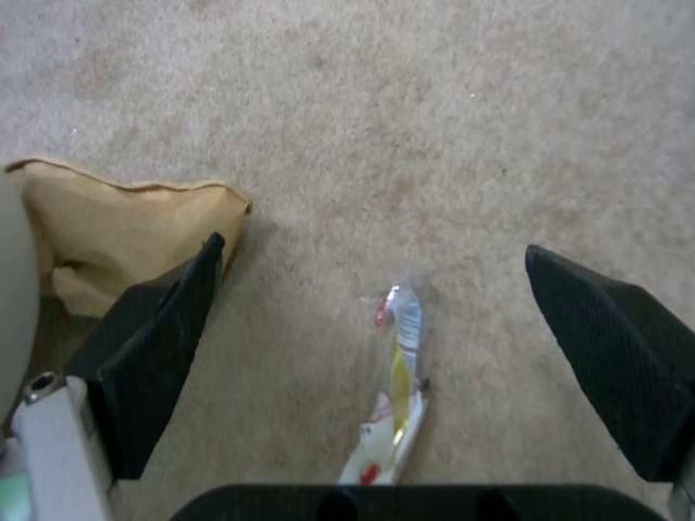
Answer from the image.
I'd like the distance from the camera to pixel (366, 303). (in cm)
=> 20.6 centimeters
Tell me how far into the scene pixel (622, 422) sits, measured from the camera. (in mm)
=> 82 millimeters
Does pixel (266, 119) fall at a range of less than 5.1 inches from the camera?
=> no
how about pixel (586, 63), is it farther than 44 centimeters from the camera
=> no
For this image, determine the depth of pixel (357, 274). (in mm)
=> 209 millimeters
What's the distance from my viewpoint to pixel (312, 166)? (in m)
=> 0.240 meters
